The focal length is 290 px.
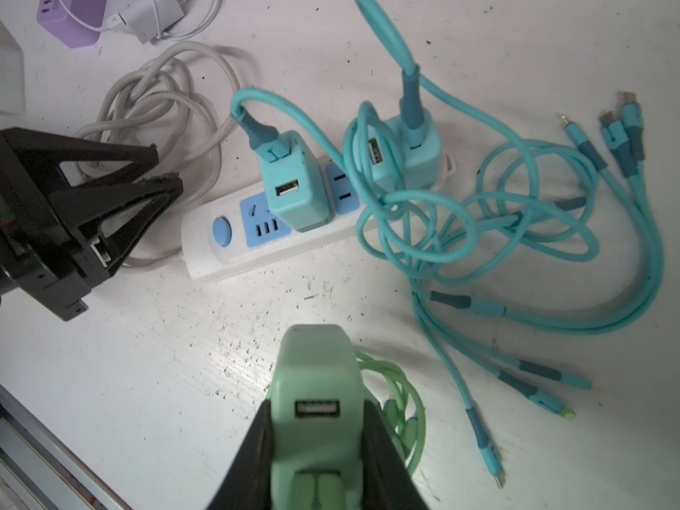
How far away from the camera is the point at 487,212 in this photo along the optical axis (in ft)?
0.633

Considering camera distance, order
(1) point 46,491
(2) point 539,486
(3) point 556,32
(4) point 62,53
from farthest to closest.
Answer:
(4) point 62,53 > (1) point 46,491 > (3) point 556,32 > (2) point 539,486

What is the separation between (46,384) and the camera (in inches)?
9.94

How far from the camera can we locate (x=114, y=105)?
0.897ft

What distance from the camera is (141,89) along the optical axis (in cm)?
26.4

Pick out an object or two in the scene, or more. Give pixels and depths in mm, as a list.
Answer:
- white power strip [228, 247]: 198 mm
- pale green plug [315, 387]: 78 mm

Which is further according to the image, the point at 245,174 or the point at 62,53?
the point at 62,53

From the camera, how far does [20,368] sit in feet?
0.859

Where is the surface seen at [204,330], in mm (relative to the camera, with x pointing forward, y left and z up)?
(226, 111, -57)

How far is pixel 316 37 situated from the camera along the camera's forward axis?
236 millimetres

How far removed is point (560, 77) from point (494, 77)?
0.038m

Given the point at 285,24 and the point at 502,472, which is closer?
the point at 502,472

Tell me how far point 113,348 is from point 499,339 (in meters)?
0.308

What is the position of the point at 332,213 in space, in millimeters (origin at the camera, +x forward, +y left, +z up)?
(185, 5, 25)

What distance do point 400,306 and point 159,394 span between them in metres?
0.207

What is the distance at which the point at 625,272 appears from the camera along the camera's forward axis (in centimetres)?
17.8

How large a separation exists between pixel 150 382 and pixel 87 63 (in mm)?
329

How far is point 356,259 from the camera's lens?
0.684 feet
